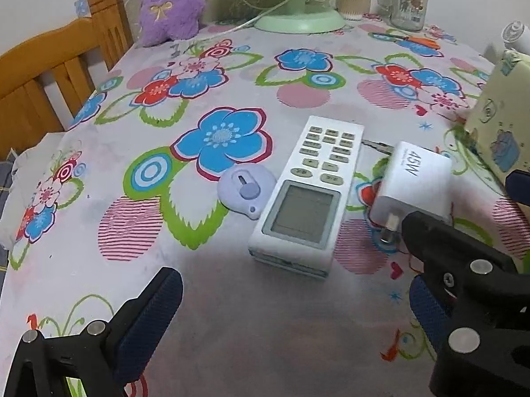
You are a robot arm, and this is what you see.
Which is further into the scene, the small lilac oval gadget or the white remote control?
Answer: the small lilac oval gadget
Tell me how far into the scene the purple plush toy sits, measured from the camera. Round it.
Answer: 15 in
In three-dimensional space, how far apart are the small lilac oval gadget near (245, 187) and the purple plush toy near (170, 10)? Round it.
Answer: 17 in
